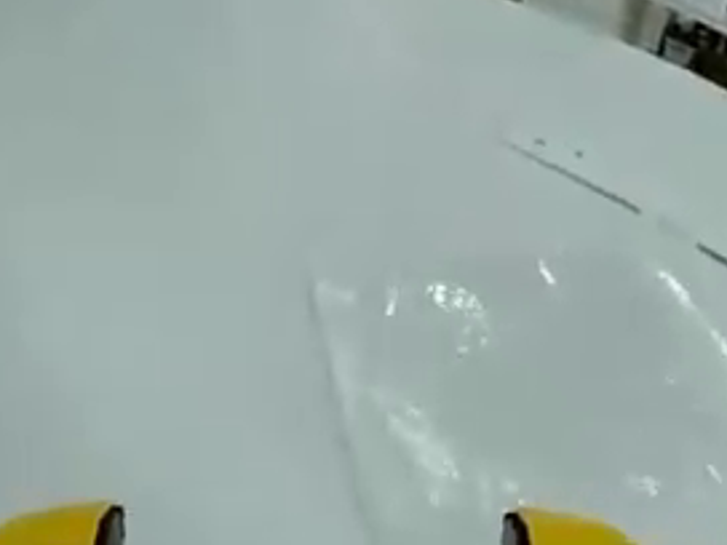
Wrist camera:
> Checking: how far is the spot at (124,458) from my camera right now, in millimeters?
184 millimeters
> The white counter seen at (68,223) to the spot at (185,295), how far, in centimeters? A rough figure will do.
9 centimeters
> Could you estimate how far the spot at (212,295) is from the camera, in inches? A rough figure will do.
10 inches
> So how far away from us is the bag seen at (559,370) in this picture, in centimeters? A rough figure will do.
25 centimeters
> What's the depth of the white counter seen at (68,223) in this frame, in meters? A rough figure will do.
0.28 meters
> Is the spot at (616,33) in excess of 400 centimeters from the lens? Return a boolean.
False
